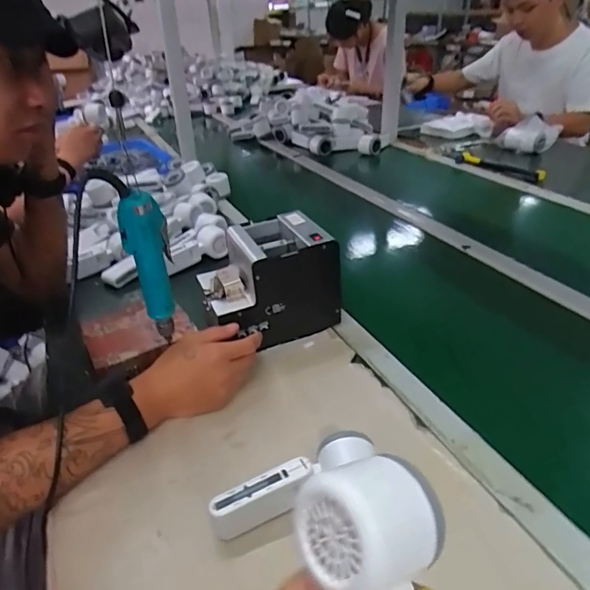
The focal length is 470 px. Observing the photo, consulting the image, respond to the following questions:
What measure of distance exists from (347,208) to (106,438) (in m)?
1.476

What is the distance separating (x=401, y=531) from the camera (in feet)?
0.766

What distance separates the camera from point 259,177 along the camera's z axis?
5.675 feet

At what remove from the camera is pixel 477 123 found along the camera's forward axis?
1.484m

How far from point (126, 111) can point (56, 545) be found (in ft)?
6.429

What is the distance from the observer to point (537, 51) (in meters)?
1.547

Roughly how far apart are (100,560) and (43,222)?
46.7 centimetres

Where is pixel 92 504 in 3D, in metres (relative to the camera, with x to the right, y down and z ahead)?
(-0.206, 0.212, 0.474)

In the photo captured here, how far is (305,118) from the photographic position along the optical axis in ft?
5.056

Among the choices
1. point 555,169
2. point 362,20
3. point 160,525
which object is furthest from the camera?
point 362,20

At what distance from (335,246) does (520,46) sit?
1356mm

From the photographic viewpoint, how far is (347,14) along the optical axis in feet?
6.292

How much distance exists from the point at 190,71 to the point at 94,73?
32.00 inches

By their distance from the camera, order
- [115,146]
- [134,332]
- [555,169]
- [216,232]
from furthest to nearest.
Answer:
1. [555,169]
2. [115,146]
3. [216,232]
4. [134,332]

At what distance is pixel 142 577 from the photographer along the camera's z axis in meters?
0.427

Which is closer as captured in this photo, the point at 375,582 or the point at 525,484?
the point at 375,582

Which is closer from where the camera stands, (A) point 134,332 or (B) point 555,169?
(A) point 134,332

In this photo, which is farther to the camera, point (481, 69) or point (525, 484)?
point (481, 69)

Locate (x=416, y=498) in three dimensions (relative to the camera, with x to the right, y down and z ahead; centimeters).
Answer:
(6.0, 10.0, 24.0)

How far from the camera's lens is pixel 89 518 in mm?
465

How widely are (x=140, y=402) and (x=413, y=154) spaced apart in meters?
1.175

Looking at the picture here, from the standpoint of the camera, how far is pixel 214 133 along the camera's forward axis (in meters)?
2.102

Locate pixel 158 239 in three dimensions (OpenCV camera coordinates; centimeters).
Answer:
(-15.5, -6.2, 52.7)
